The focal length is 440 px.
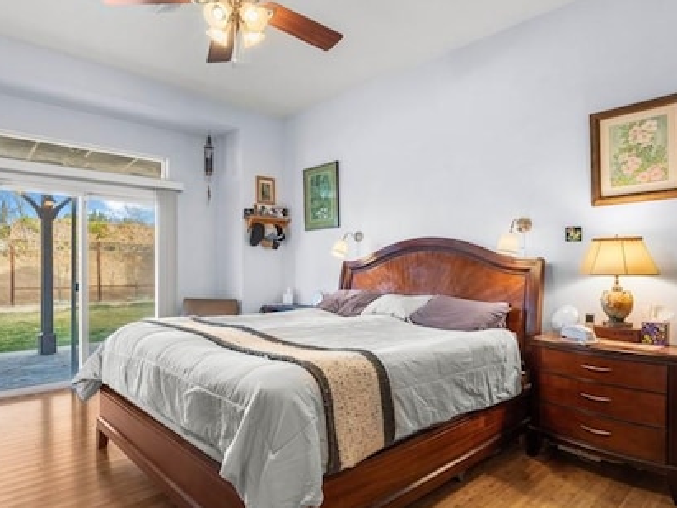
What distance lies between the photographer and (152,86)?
4330 millimetres

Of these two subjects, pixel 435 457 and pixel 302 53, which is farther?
pixel 302 53

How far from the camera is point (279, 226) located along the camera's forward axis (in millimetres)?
5382

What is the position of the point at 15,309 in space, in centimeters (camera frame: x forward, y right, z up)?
(425, -328, -56)

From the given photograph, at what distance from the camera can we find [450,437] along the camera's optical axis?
95.4 inches

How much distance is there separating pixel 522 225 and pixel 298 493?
2.64 meters

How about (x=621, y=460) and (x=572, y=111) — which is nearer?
(x=621, y=460)

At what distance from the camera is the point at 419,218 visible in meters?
4.14

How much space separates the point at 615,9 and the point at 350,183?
2.58 m

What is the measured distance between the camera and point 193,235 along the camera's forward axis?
17.5 ft

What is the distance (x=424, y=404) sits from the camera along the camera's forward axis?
2221mm

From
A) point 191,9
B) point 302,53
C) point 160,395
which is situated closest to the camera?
point 160,395

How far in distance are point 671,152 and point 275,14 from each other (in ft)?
8.23

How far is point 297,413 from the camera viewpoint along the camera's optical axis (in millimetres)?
1629

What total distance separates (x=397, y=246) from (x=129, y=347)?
249 cm

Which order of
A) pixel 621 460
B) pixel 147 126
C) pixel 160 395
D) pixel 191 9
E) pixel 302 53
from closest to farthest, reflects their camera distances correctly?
pixel 160 395 → pixel 621 460 → pixel 191 9 → pixel 302 53 → pixel 147 126

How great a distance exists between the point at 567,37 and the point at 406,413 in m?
2.89

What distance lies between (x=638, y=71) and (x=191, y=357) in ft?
10.6

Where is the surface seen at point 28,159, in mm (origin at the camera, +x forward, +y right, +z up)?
(4171, -3083, 940)

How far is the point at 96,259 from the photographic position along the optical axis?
460 centimetres

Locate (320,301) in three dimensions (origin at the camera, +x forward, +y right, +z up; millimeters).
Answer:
(4678, -209, -502)

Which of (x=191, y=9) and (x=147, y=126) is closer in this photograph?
(x=191, y=9)

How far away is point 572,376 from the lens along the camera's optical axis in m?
2.75
